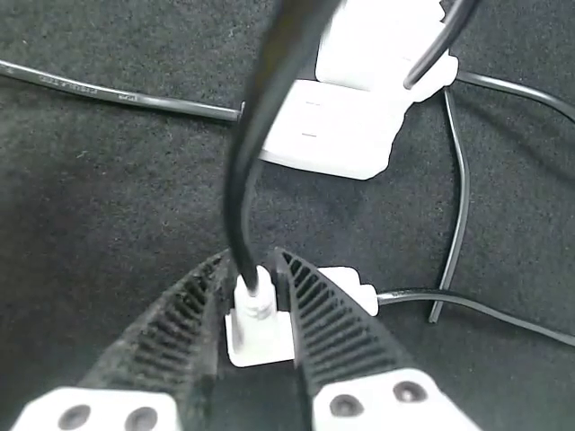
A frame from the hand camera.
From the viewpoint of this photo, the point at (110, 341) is 5.7 inches away.
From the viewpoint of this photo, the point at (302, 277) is 4.7 inches away.
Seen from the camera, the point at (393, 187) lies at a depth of 6.6 inches.
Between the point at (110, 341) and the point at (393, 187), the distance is 4.8 inches.
